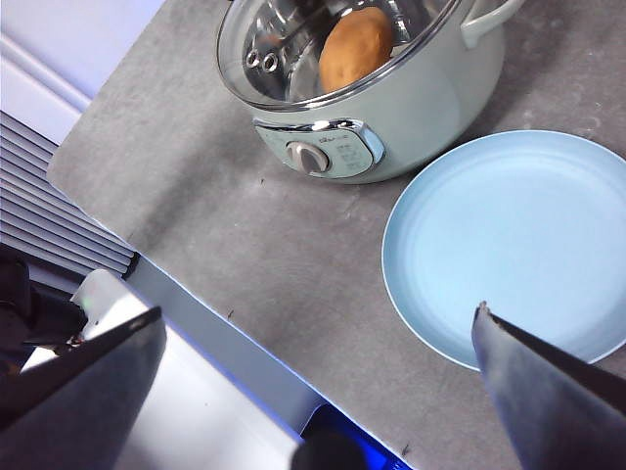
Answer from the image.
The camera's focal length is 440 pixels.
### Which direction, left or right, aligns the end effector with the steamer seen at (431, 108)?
right

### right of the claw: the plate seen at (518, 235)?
yes

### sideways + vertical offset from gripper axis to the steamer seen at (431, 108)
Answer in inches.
right: 3.5 / up: 1.5

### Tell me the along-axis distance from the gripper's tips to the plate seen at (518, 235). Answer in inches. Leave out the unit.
8.5

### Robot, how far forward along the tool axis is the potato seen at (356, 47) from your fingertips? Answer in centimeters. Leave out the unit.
30.3

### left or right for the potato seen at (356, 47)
right

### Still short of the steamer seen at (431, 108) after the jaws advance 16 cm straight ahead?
yes

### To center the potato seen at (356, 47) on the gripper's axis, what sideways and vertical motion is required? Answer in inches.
right: 1.3 / up: 3.3

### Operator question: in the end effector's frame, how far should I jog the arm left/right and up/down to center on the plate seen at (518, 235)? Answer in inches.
right: 6.3 / down: 2.3

